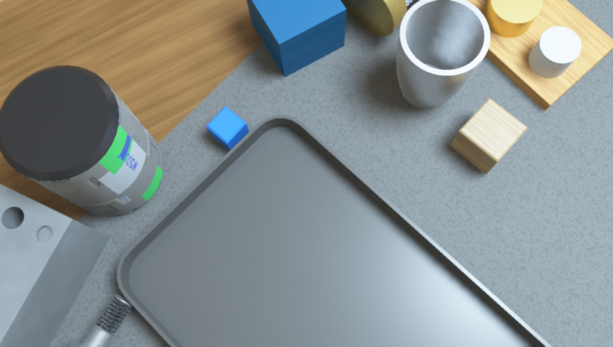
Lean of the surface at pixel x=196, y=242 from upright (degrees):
90 deg
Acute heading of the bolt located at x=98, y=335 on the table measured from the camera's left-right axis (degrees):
59 deg
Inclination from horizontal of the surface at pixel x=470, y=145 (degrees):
89 deg
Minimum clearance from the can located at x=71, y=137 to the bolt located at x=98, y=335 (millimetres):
58mm
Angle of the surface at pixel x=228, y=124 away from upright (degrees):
90 deg
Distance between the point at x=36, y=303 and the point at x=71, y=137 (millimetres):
114mm
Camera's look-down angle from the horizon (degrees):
74 deg
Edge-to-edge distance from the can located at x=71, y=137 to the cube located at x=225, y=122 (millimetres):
39mm
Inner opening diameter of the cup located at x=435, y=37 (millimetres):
52mm
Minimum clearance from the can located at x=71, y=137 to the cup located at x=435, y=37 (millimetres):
182mm
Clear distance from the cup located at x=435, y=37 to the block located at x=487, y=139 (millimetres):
19mm
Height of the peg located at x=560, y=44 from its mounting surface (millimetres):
26mm
